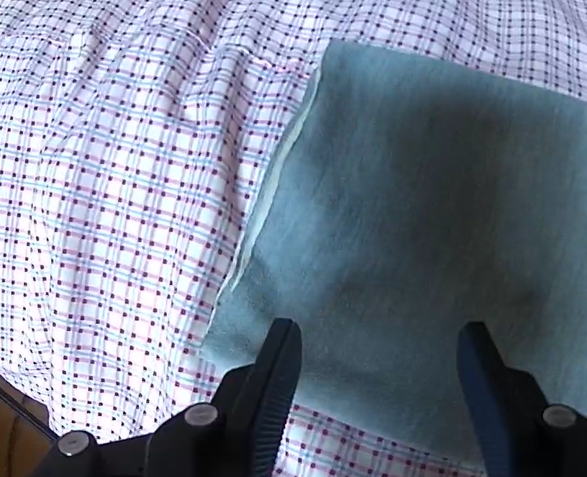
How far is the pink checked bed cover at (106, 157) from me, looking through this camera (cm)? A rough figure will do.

Maybe 18 cm.

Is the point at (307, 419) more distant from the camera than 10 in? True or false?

False.

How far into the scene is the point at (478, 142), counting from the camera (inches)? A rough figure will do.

Looks like 6 in.

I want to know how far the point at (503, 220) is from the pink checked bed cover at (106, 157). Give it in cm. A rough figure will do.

Just about 16 cm.

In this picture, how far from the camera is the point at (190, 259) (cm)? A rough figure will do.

Around 17 cm.

